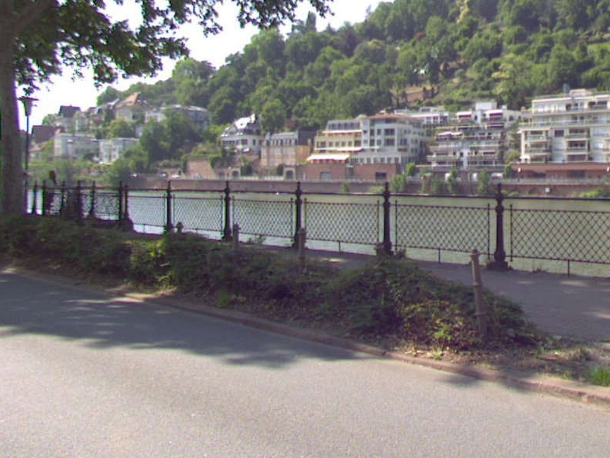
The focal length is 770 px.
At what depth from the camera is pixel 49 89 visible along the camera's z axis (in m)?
43.6

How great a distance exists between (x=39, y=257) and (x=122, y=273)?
121 inches

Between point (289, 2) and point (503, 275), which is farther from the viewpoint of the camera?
point (289, 2)

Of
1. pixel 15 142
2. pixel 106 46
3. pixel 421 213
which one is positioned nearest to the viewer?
pixel 421 213

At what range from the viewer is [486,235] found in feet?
38.0

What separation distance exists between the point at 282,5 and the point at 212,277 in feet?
49.1

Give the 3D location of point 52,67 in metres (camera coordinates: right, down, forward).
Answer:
(-11.69, -7.49, 38.66)

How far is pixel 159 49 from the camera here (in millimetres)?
30647

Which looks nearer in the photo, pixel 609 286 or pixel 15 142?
pixel 609 286

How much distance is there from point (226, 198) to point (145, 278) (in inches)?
240

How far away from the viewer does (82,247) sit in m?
13.0

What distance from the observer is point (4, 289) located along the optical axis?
11.9 meters

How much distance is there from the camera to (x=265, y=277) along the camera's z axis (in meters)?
9.47

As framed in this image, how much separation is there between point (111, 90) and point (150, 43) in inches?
190

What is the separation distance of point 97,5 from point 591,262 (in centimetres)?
2622

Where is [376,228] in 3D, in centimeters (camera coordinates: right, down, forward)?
(128, -1, 1368)

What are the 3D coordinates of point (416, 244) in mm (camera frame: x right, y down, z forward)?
(1909, 257, 13106)

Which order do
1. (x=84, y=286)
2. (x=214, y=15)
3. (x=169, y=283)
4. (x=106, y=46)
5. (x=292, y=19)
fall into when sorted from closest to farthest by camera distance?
(x=169, y=283)
(x=84, y=286)
(x=292, y=19)
(x=214, y=15)
(x=106, y=46)

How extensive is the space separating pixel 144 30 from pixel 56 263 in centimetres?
1815

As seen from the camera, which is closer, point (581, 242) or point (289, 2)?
point (581, 242)

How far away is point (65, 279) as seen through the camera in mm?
12782

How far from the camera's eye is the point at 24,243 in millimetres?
14958

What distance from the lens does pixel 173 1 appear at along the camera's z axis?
2652 cm
